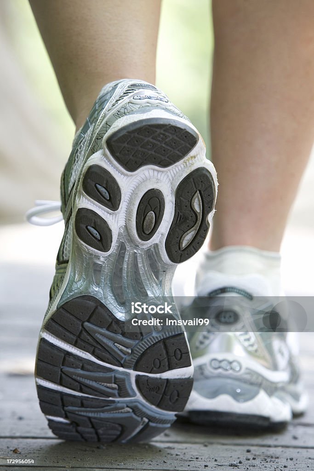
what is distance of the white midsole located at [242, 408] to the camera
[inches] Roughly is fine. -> 26in
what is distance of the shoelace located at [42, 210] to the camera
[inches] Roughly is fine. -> 29in
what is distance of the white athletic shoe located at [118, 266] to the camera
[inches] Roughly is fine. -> 23in
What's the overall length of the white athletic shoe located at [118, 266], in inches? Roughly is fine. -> 9in
